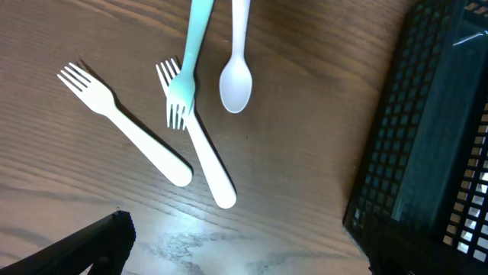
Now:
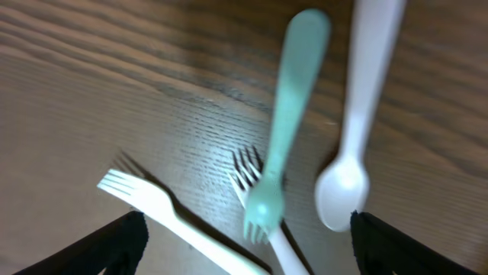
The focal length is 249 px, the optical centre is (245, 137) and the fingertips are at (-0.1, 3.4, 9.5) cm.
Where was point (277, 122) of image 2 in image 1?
[190, 29]
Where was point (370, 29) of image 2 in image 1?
out of view
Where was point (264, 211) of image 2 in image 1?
[181, 92]
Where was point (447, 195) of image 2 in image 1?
[308, 93]
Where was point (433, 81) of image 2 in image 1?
[282, 17]
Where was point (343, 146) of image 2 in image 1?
[233, 51]
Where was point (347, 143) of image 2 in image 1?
[234, 47]
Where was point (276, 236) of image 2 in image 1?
[190, 119]
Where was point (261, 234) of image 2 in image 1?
[180, 118]
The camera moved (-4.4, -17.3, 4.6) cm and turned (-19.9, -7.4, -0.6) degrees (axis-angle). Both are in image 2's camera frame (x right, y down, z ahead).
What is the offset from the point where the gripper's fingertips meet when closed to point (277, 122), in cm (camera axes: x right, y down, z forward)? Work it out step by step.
Same point in image 1: (190, 29)
Lens distortion: small
Without the rotation = (190, 29) rotated by (19.9, 7.4, 0.6) degrees = (215, -94)
Shift in y = -94 - 122 = -216 px
Pixels from centre = -94 - 137 = -231 px
Depth = (focal length * move down - pixels from centre * move ahead) / shift = (249 * (-17.3) - (-231) * 4.6) / (-216) = (-4307.7 - (-1062.6)) / (-216) = -3245.1 / (-216) = 15.0 cm
Right of the camera = (x - centre x) * depth / focal length = (277 - 245) * 15.0 / 249 = 1.9 cm
Down from the camera = (y - centre y) * depth / focal length = (122 - 137) * 15.0 / 249 = -0.9 cm
From the fingertips = (right, down, depth) - fingertips = (1.9, -0.9, 15.0) - (-0.1, 3.4, 9.5) = (2.0, -4.3, 5.5) cm
Between the fingers? no
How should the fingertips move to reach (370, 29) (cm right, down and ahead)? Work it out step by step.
Same point in image 1: out of view, so can't triangulate
Depth: about 13.9 cm
Right of the camera = (x - centre x) * depth / focal length = (370 - 245) * 13.9 / 249 = 7.0 cm
Down from the camera = (y - centre y) * depth / focal length = (29 - 137) * 13.9 / 249 = -6.0 cm
From the fingertips = (right, down, depth) - fingertips = (7.0, -6.0, 13.9) - (-0.1, 3.4, 9.5) = (7.1, -9.4, 4.4) cm
Between the fingers? no
